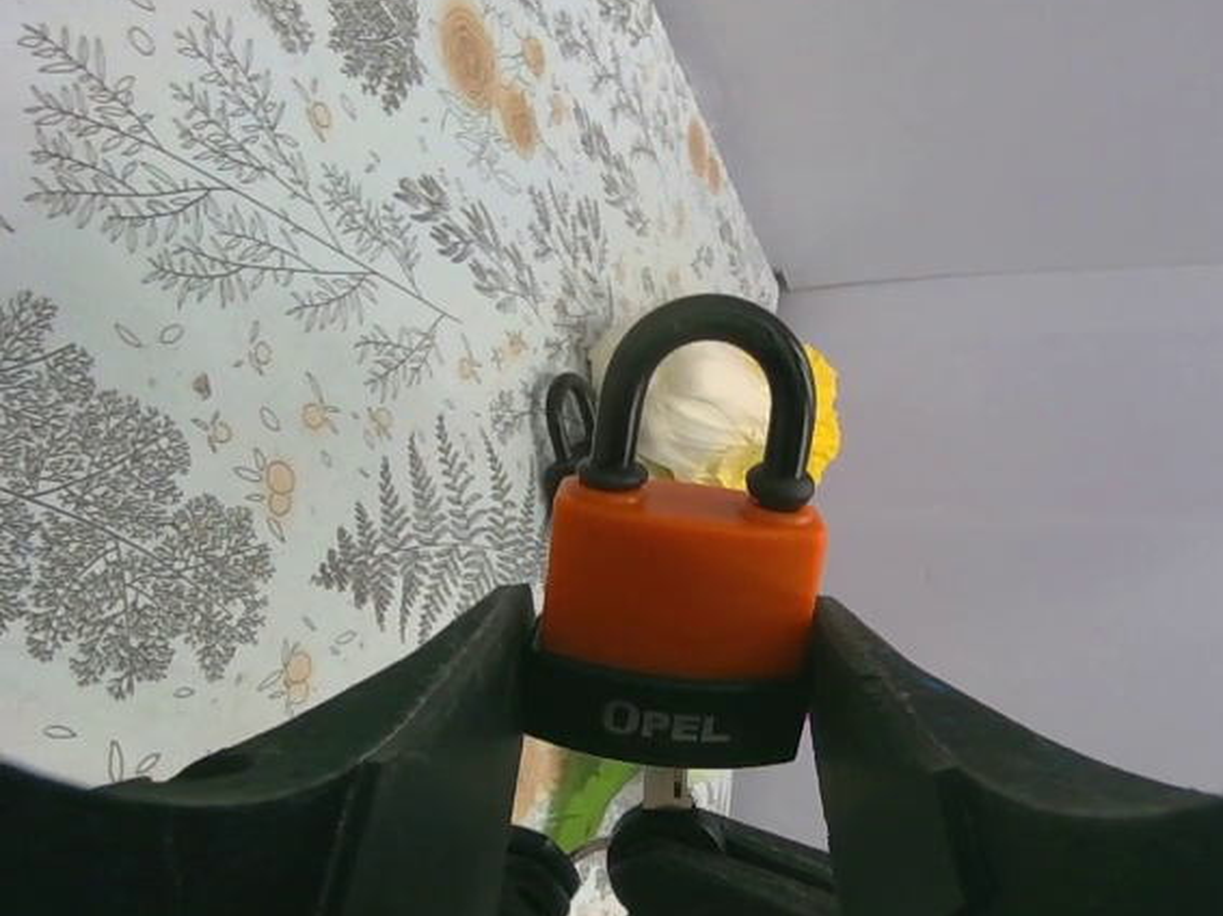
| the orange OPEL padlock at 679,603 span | 7.0 cm. |
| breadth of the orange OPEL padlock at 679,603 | 4.0 cm. |
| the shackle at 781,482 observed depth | 12.6 cm. |
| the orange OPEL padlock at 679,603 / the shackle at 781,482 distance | 2.3 cm. |
